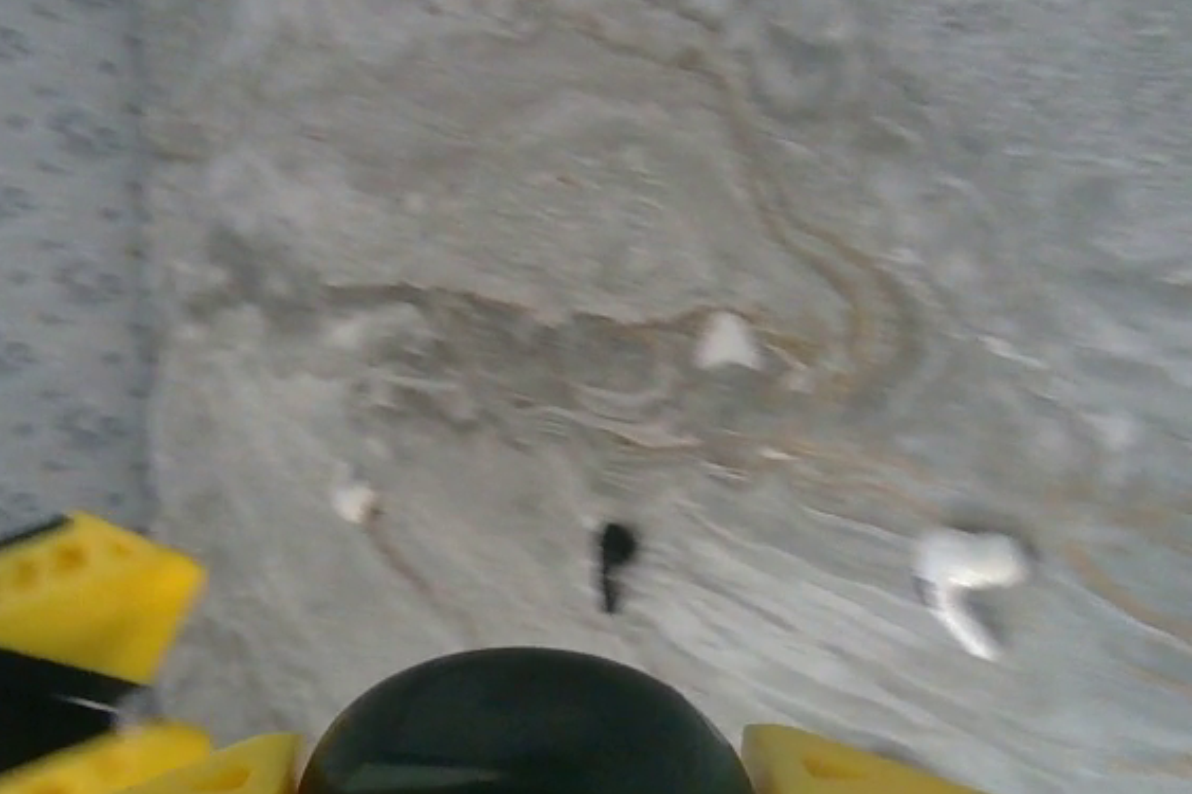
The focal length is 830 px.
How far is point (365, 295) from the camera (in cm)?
40.5
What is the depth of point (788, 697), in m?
0.243
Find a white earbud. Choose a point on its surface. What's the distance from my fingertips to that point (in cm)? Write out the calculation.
Where the fingertips would meet: pixel (527, 777), depth ≈ 9.4 cm
White earbud: pixel (960, 564), depth ≈ 19.5 cm
Forward = object depth - fingertip depth = 19.5 - 9.4 = 10.1 cm
Right of the fingertips ≈ 10.4 cm
Down from the fingertips ≈ -1.2 cm
Total distance = √(forward² + right² + down²) = √(10.1² + 10.4² + (-1.2)²) = 14.5 cm
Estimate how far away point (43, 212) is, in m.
0.625
